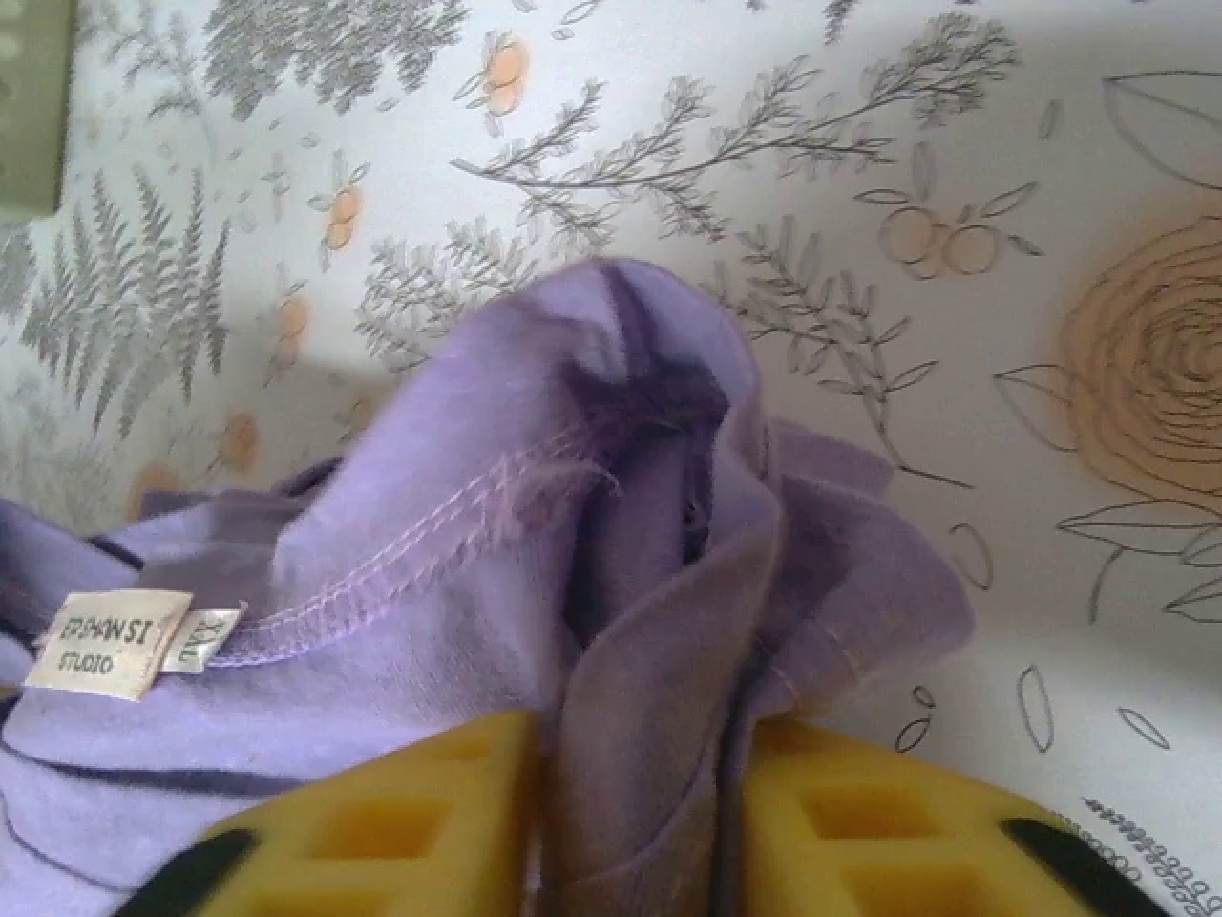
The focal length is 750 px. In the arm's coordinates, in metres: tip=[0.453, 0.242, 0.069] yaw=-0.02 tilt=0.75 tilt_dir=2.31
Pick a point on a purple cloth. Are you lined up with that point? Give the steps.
Purple cloth: pixel (575, 530)
Going straight down, the gripper lands at: (626, 742)
Error right in the picture ≈ -0.012 m
Error up in the picture ≈ 0.027 m
Picture right, in the arm's axes = (cos(yaw), sin(yaw)) = (cos(-0.02), sin(-0.02)) = (1.000, -0.020)
Picture up, in the arm's axes = (-sin(yaw), cos(yaw)) = (0.020, 1.000)
Move = error right · picture right + error up · picture up = -0.012 · (1.000, -0.020) + 0.027 · (0.020, 1.000) = (-0.011, 0.027) m
New position = tip + move = (0.453, 0.242) + (-0.011, 0.027) = (0.442, 0.269) m
Distance to move = √((-0.011)² + 0.027²) = 0.029 m
Lined up (within 0.02 m)? 0.029 ≥ 0.02, so no
